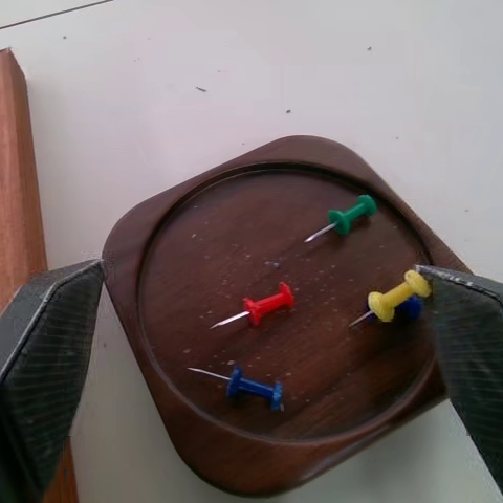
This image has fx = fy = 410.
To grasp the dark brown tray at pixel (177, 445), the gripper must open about 0.099 m.
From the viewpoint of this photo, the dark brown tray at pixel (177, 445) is 0.102 m away.
